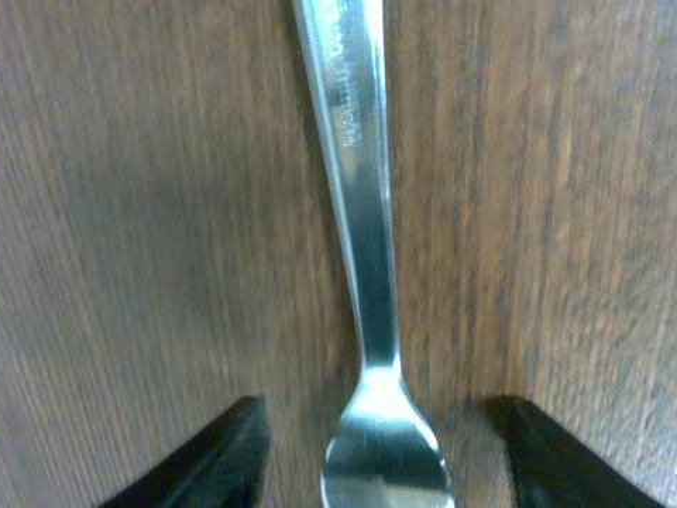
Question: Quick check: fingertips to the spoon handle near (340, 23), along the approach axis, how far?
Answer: 11 mm

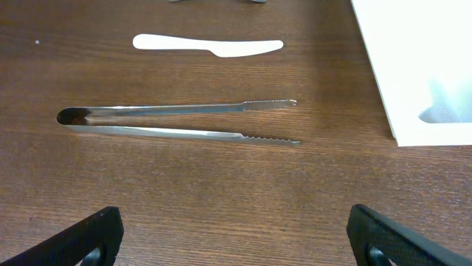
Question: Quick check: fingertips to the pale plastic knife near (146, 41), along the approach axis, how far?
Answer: 235 mm

